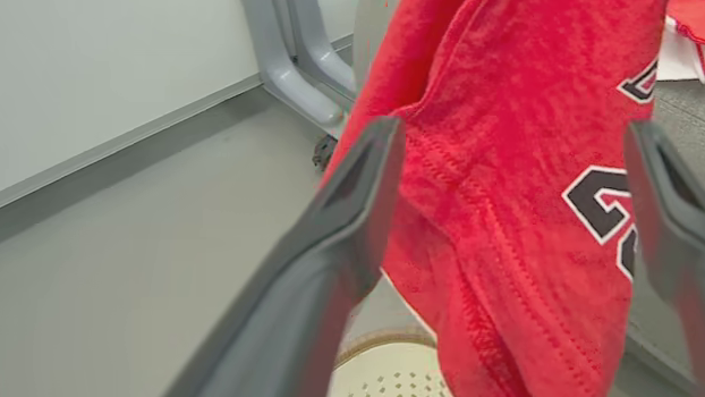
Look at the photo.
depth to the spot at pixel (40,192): 89 centimetres
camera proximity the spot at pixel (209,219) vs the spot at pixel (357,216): the spot at pixel (357,216)
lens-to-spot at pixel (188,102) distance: 86 centimetres
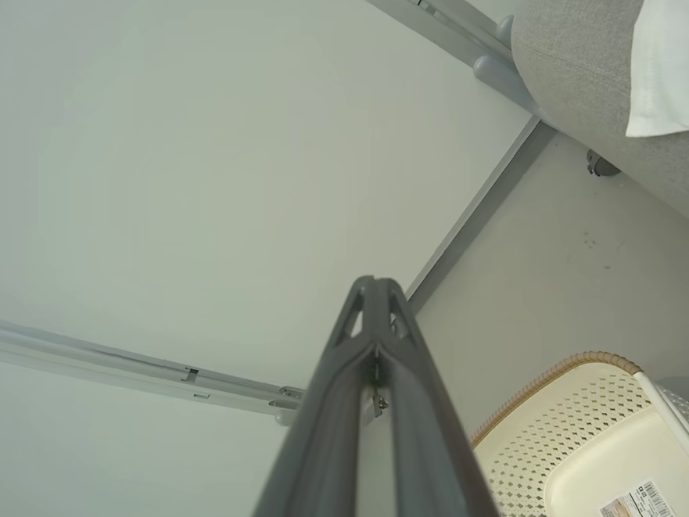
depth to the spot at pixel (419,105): 73 centimetres
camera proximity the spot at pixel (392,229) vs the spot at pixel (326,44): the spot at pixel (326,44)
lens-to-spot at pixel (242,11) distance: 65 centimetres
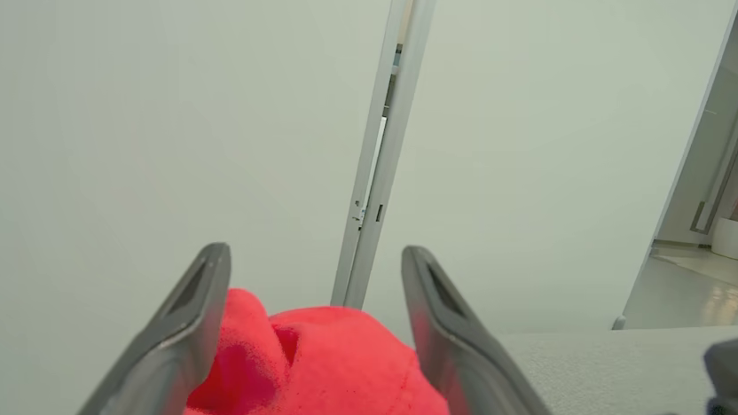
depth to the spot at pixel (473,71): 93 centimetres
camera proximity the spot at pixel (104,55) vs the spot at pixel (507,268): the spot at pixel (104,55)
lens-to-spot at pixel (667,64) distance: 123 centimetres
